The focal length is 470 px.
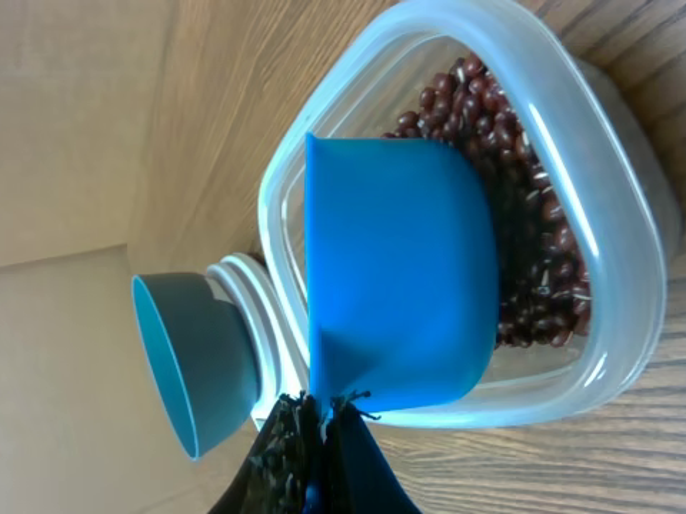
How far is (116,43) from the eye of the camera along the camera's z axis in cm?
47.4

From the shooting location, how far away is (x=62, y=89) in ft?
1.678

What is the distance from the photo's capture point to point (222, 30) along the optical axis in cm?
36.8

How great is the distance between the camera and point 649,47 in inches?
5.46

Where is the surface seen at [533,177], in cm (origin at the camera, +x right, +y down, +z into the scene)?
(5.2, -2.2, 12.7)

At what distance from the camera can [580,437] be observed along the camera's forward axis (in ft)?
0.628

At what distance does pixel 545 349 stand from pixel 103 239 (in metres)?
1.061

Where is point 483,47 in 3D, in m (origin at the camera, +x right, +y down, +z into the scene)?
(0.030, -0.045, 0.099)

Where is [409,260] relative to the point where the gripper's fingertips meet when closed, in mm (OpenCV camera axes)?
(19, -34, 16)

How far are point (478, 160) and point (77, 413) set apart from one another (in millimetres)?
1117

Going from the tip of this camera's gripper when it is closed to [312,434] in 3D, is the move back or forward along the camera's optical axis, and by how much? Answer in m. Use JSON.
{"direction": "back", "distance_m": 0.019}

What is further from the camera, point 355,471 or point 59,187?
point 59,187

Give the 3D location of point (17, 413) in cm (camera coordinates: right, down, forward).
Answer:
(-67.6, 32.6, 93.7)

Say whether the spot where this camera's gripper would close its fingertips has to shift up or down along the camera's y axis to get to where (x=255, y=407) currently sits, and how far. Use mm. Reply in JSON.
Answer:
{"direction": "down", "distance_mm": 101}

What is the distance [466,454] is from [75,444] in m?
1.018

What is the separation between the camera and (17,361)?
3.124 feet

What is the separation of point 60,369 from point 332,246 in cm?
110.6

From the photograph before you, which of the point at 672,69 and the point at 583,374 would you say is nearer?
the point at 583,374

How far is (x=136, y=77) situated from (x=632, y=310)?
58.3 cm

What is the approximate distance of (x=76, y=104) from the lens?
545 mm

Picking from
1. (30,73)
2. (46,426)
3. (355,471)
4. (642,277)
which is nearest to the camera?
(355,471)

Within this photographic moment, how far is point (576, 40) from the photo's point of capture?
0.155m

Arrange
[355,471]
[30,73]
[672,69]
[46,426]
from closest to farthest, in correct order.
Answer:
[355,471] < [672,69] < [30,73] < [46,426]

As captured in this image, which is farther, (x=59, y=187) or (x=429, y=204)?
(x=59, y=187)

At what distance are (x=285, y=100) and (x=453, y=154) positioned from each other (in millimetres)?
206

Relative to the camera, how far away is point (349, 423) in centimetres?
7.9

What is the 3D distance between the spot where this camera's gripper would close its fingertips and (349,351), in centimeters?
1.6
